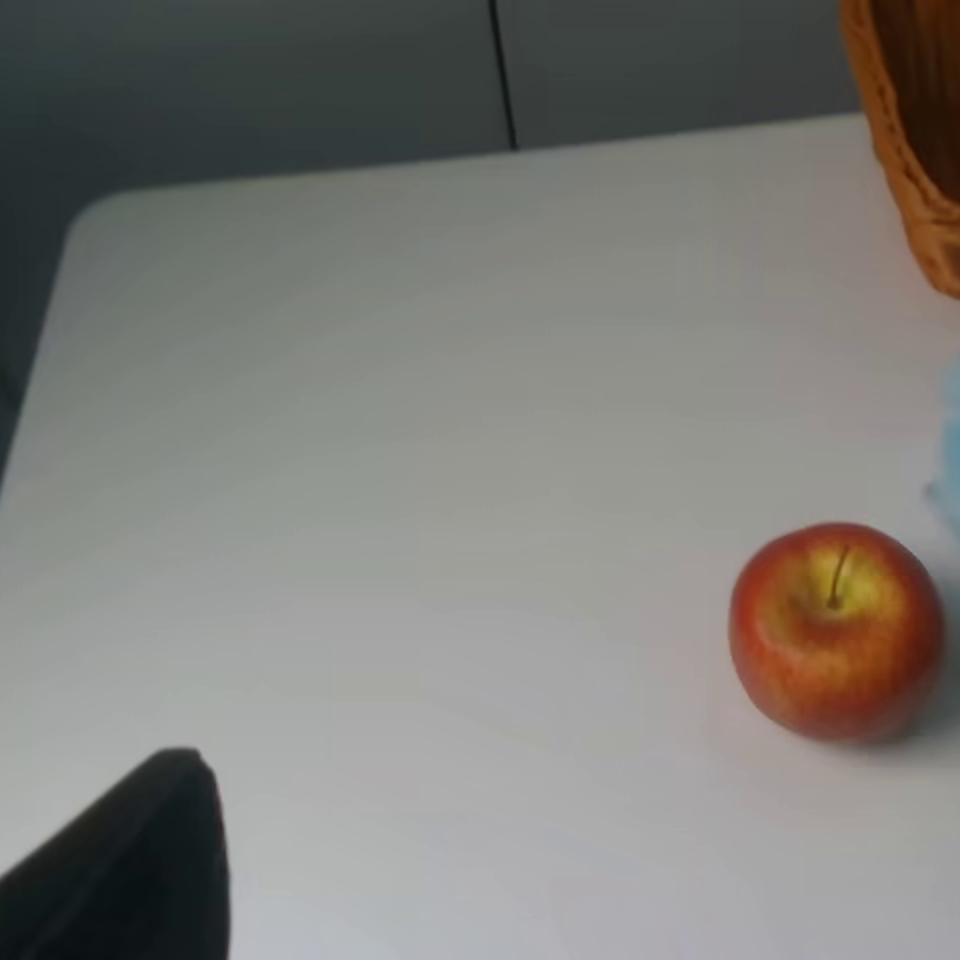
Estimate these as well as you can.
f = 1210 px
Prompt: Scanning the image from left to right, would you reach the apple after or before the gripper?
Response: After.

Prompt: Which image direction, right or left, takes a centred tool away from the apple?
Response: Left.

